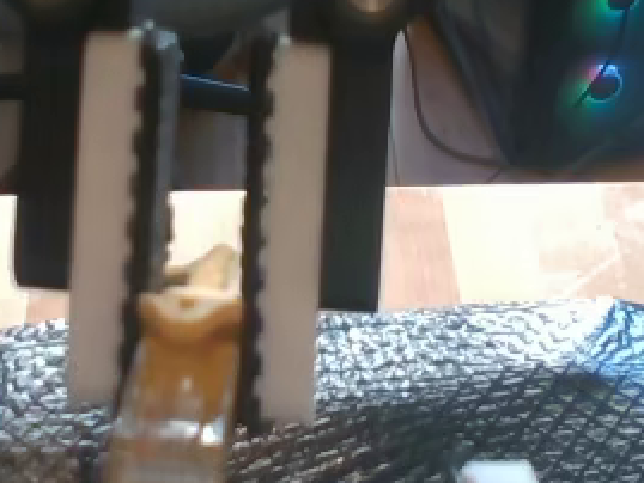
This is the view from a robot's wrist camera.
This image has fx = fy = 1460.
<question>Please report the distance between the lens and the surface at (429,302). Report lengths in meters. Format: JSON</question>
<answer>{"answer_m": 0.69}</answer>
<question>What's the depth of the surface at (537,166) in this frame (meters)? Format: JSON</question>
<answer>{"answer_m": 1.81}</answer>
<question>Quick one: depth of the surface at (5,166) (meters)? Format: JSON</question>
<answer>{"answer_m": 1.77}</answer>
<question>How far does the surface at (535,175) lie from the point of view of this shot (meters)? Format: JSON</question>
<answer>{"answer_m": 1.82}</answer>
<question>Estimate the distance that separates the surface at (535,175) and the surface at (621,156). Report lengths in meters. Format: JSON</question>
<answer>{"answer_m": 0.11}</answer>
<question>How far is the surface at (621,156) from where the picture was taken (meters)? Format: JSON</question>
<answer>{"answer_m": 1.84}</answer>
<question>What distance is the surface at (130,259) from the camera at (meters)? Format: JSON</question>
<answer>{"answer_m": 0.15}</answer>
<question>Depth to the surface at (444,77), please. Report lengths in meters. Format: JSON</question>
<answer>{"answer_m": 1.95}</answer>
